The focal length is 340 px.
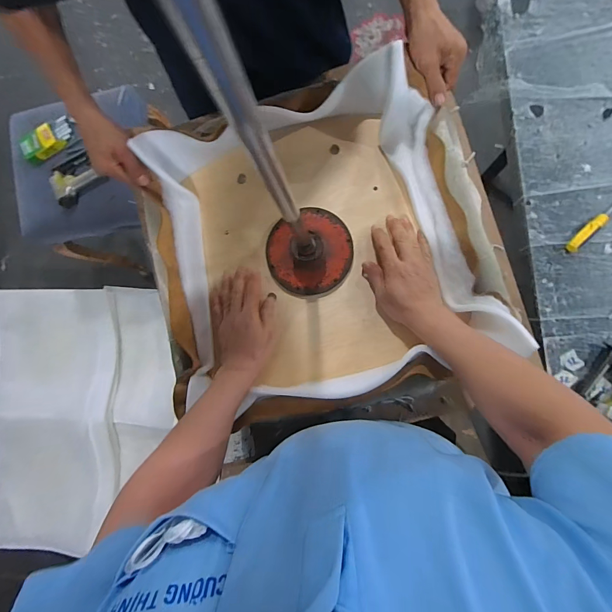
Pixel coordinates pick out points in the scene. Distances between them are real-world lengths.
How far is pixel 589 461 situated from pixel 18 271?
242.4 cm

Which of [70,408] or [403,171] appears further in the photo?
[70,408]

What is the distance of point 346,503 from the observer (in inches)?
9.93

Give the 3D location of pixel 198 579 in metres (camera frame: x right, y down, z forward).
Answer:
(-0.068, 0.172, 0.217)

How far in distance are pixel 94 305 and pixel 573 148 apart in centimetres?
181.4

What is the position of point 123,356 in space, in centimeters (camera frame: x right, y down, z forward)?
(-84.8, 23.5, 160.3)

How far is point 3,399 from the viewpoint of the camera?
5.120 feet

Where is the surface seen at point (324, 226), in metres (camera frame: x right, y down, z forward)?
(0.031, -0.133, 0.576)

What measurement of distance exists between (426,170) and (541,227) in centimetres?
50.2

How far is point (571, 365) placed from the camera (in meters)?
0.84

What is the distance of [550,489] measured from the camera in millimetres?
282

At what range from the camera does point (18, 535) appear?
1.48m

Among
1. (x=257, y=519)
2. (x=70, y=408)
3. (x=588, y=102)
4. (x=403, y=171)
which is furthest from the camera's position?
(x=70, y=408)

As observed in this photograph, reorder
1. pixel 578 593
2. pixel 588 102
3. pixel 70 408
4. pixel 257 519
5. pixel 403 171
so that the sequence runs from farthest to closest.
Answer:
pixel 70 408 → pixel 588 102 → pixel 403 171 → pixel 257 519 → pixel 578 593

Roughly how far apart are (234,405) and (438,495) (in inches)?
13.56

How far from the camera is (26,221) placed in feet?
3.67

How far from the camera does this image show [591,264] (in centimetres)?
83.8

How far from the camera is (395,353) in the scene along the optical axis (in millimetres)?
555

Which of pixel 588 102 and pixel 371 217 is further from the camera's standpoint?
pixel 588 102

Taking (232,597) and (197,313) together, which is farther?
(197,313)

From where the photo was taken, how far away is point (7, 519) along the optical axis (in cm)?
149.8

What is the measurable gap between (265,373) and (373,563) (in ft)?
1.30

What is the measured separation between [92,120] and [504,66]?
38.21 inches
